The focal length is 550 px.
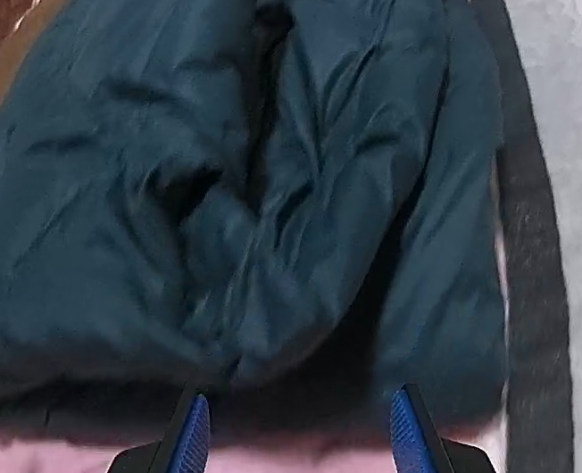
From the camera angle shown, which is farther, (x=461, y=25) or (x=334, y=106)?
(x=461, y=25)

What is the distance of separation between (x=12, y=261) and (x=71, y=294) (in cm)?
4.3

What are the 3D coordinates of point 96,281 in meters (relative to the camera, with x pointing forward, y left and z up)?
(0.169, 0.063, -0.014)

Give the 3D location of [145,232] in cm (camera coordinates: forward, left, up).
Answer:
(17.0, 4.6, 0.2)

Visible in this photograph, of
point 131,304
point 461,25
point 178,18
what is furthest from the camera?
point 461,25

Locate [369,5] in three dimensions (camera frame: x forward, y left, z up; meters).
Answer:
(0.252, -0.038, 0.115)

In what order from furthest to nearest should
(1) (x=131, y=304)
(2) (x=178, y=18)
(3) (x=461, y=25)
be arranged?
(3) (x=461, y=25) → (2) (x=178, y=18) → (1) (x=131, y=304)

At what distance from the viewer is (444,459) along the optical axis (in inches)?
3.54

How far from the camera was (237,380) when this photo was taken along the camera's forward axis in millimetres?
153

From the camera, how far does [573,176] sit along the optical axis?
254 millimetres

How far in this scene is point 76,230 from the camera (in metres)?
0.183

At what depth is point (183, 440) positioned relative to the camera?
0.096 m

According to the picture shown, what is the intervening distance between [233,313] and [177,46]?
0.351 feet

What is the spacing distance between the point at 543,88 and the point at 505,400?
0.626 ft

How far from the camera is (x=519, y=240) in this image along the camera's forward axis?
24.7 cm

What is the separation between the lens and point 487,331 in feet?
0.592

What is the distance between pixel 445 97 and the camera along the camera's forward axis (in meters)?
0.224

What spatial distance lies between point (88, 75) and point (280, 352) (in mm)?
146

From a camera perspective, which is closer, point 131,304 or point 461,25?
point 131,304

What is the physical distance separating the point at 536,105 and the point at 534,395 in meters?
0.173

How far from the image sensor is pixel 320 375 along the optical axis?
0.194 m

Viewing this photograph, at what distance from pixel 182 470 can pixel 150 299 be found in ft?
0.251

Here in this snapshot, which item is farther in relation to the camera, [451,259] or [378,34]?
[378,34]
